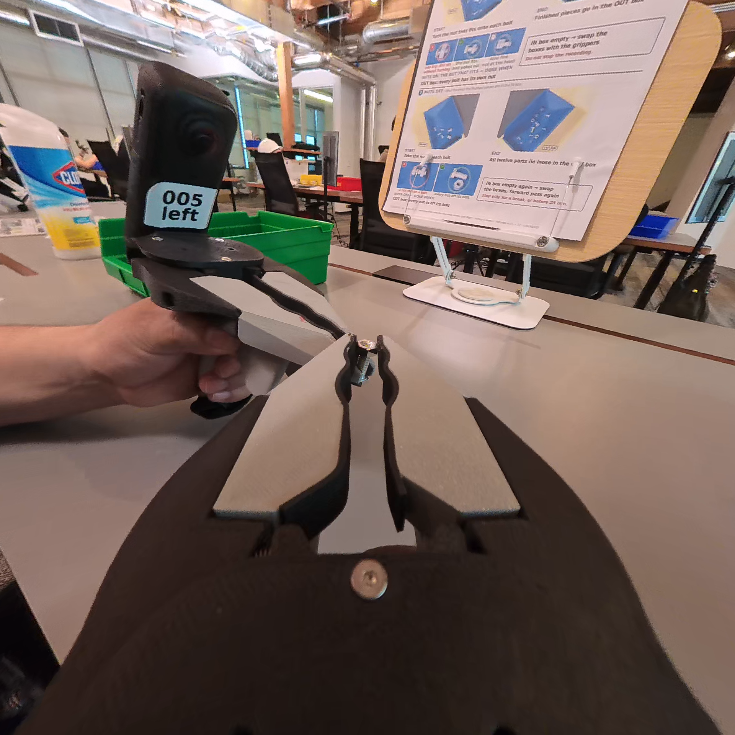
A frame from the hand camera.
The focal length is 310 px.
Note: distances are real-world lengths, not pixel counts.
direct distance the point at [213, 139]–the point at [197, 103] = 1.8 cm
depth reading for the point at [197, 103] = 15.5 cm
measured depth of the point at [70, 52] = 490.3 cm
